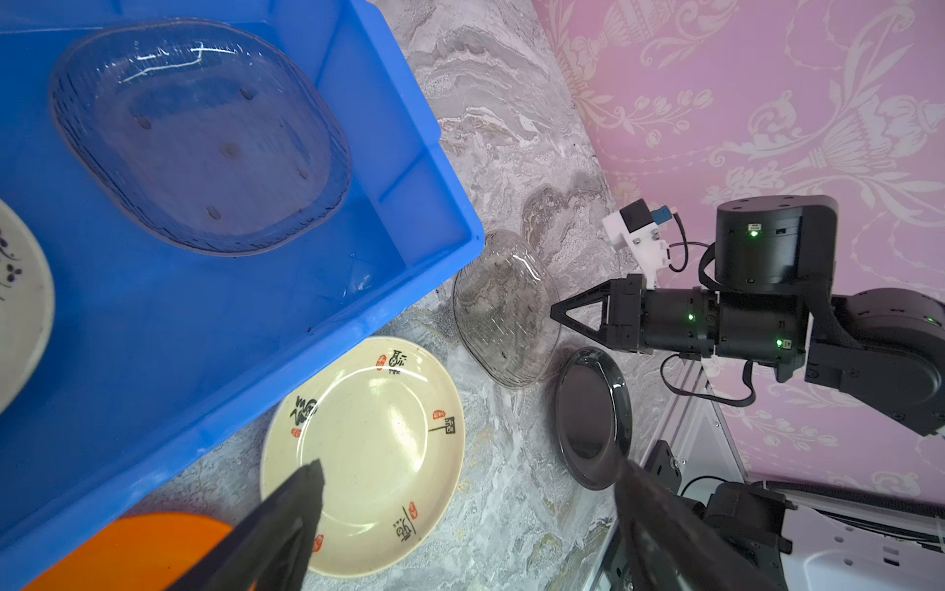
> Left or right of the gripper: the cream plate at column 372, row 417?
Left, no doubt.
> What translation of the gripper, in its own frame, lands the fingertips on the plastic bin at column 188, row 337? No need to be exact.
Measured from the fingertips in the tool frame, the plastic bin at column 188, row 337 lies 17 centimeters to the left, 3 centimeters down and 11 centimeters forward.
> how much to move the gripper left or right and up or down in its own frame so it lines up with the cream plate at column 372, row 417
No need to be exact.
Move 7 centimeters to the left and 11 centimeters down.
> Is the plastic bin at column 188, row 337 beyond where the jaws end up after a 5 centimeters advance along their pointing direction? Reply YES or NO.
YES
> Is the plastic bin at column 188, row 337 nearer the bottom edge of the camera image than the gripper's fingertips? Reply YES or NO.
NO.
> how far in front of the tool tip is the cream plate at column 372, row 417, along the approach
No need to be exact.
13 centimeters ahead.
